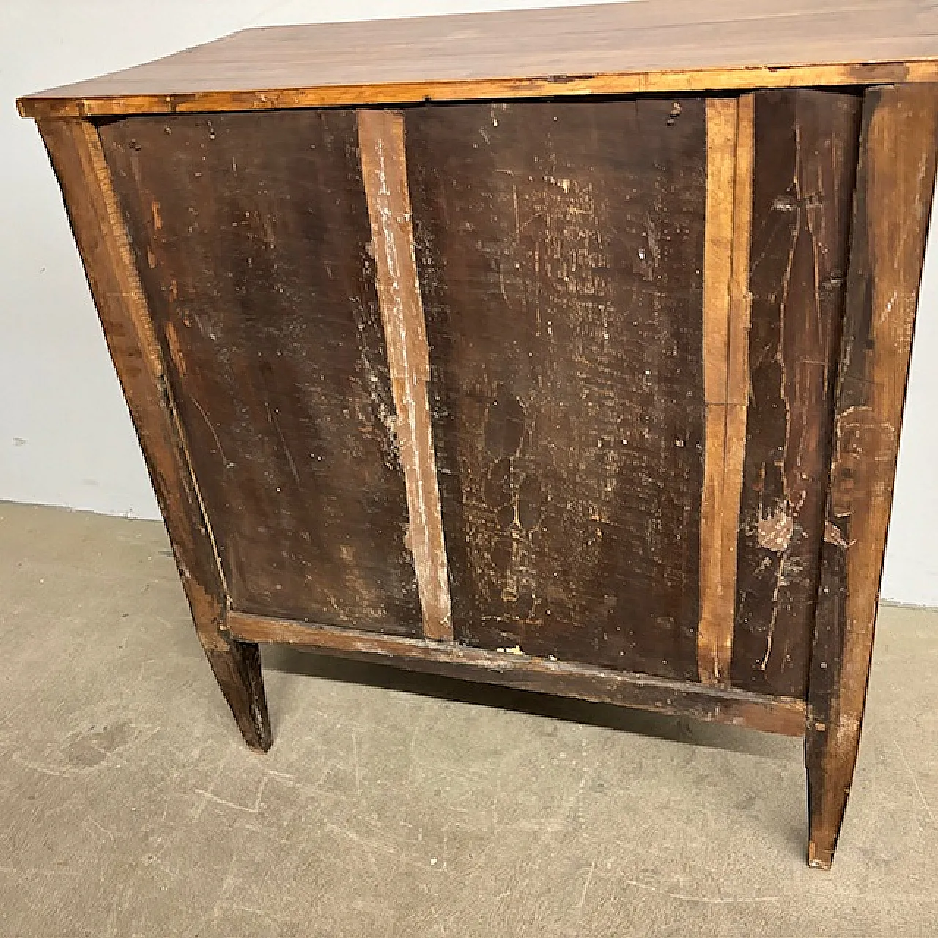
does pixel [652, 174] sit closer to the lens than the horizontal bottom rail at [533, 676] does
Yes.
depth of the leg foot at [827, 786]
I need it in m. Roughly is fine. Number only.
1.7
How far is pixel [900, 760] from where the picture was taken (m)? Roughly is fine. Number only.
1.9
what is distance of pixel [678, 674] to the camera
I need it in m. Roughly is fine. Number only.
1.7
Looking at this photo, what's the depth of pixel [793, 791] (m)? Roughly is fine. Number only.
1.9
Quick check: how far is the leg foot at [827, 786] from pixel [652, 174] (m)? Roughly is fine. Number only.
0.7
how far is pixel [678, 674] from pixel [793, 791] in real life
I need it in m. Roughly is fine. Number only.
0.3
